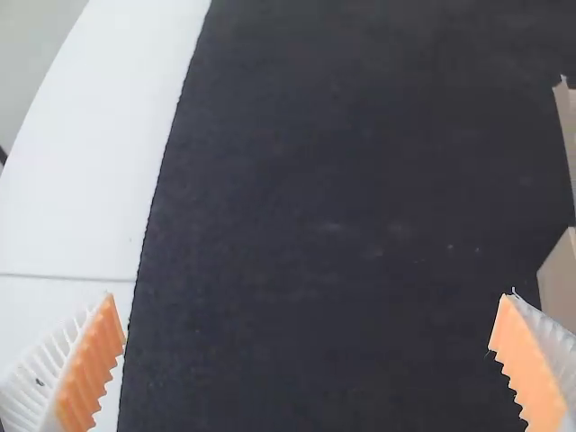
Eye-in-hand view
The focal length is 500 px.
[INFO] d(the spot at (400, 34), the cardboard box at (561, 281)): 0.38 m
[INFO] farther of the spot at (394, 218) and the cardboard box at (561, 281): the spot at (394, 218)
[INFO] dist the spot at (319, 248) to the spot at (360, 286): 0.05 m
